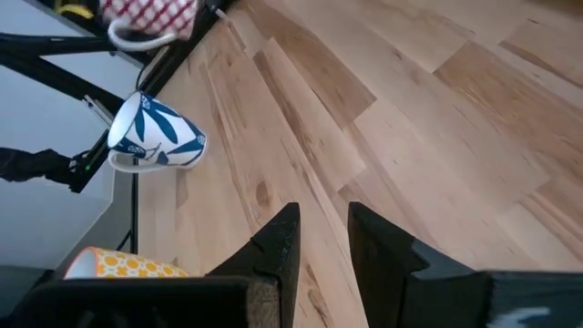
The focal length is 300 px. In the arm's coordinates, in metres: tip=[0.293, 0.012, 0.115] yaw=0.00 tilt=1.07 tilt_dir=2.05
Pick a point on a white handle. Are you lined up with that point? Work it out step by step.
White handle: pixel (130, 169)
Going straight down, the gripper lands at: (435, 268)
Error right in the image ≈ -0.354 m
Error up in the image ≈ 0.166 m
Image right, in the arm's axes = (cos(yaw), sin(yaw)) = (cos(0.00), sin(0.00)) = (1.000, 0.000)
Image up, in the arm's axes = (-sin(yaw), cos(yaw)) = (0.000, 1.000)
Move = error right × image right + error up × image up = -0.354 × (1.000, 0.000) + 0.166 × (0.000, 1.000) = (-0.354, 0.166) m
New position = tip + move = (0.293, 0.012) + (-0.354, 0.166) = (-0.061, 0.178) m
Length of the move = √((-0.354)² + 0.166²) = 0.391 m
Lined up (within 0.02 m)? 0.391 ≥ 0.02, so no
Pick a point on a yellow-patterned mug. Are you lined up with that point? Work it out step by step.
Yellow-patterned mug: pixel (97, 263)
Going straight down, the gripper lands at: (435, 268)
Error right in the image ≈ -0.260 m
Error up in the image ≈ 0.018 m
Image right, in the arm's axes = (cos(yaw), sin(yaw)) = (cos(0.00), sin(0.00)) = (1.000, 0.000)
Image up, in the arm's axes = (-sin(yaw), cos(yaw)) = (0.000, 1.000)
Move = error right × image right + error up × image up = -0.260 × (1.000, 0.000) + 0.018 × (0.000, 1.000) = (-0.260, 0.018) m
New position = tip + move = (0.293, 0.012) + (-0.260, 0.018) = (0.033, 0.030) m
Length of the move = √((-0.260)² + 0.018²) = 0.261 m
Lined up (within 0.02 m)? 0.261 ≥ 0.02, so no
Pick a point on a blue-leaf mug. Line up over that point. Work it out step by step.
Blue-leaf mug: pixel (155, 136)
Going straight down, the gripper lands at: (435, 268)
Error right in the image ≈ -0.273 m
Error up in the image ≈ 0.180 m
Image right, in the arm's axes = (cos(yaw), sin(yaw)) = (cos(0.00), sin(0.00)) = (1.000, 0.000)
Image up, in the arm's axes = (-sin(yaw), cos(yaw)) = (0.000, 1.000)
Move = error right × image right + error up × image up = -0.273 × (1.000, 0.000) + 0.180 × (0.000, 1.000) = (-0.273, 0.180) m
New position = tip + move = (0.293, 0.012) + (-0.273, 0.180) = (0.020, 0.192) m
Length of the move = √((-0.273)² + 0.180²) = 0.327 m
Already lined up (within 0.02 m)? 0.327 ≥ 0.02, so no
